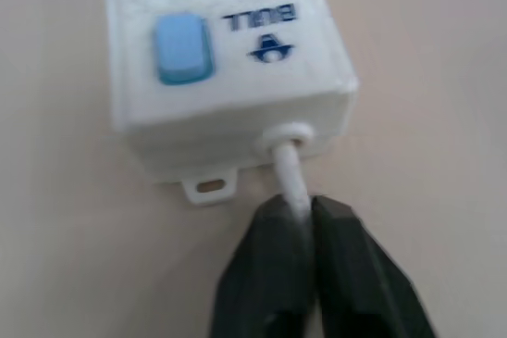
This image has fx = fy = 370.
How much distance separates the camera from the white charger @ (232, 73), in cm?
8.9 cm
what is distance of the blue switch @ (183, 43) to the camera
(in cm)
9.0 cm
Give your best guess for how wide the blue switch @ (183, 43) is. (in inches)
0.5 in
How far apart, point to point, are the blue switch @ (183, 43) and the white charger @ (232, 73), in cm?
1.4 cm
